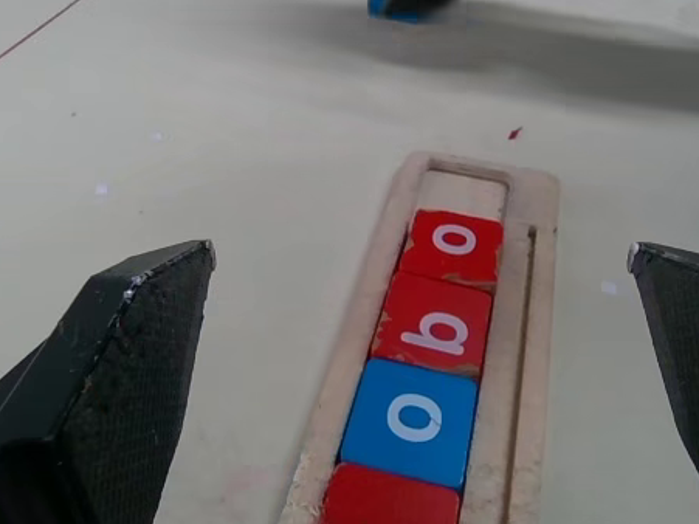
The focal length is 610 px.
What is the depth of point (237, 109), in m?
0.270
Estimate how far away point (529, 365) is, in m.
0.178
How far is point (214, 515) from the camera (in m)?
0.149
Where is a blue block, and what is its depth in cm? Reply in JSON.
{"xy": [409, 425], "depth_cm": 15.8}
